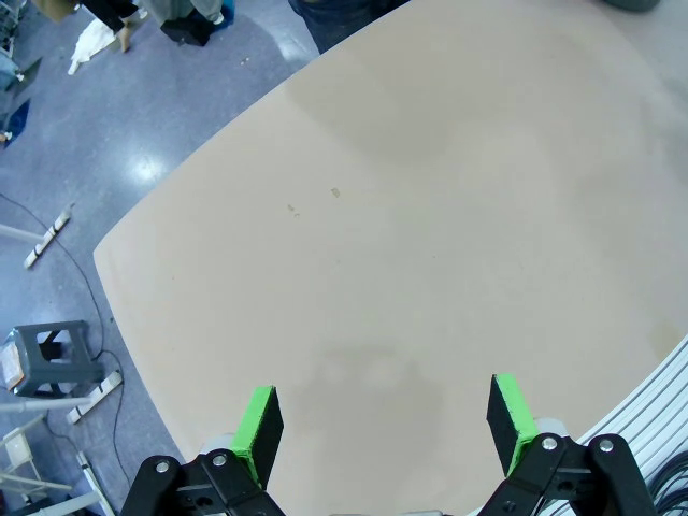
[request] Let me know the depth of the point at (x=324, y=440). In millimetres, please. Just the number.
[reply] 412
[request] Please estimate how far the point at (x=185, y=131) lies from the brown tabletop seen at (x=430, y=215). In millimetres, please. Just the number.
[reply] 1528
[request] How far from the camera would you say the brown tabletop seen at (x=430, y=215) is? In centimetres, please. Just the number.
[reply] 42.3
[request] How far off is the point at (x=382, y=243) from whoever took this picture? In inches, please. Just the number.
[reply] 17.0
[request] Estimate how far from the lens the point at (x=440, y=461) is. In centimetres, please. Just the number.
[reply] 37.9
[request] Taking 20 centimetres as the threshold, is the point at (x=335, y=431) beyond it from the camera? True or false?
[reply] true
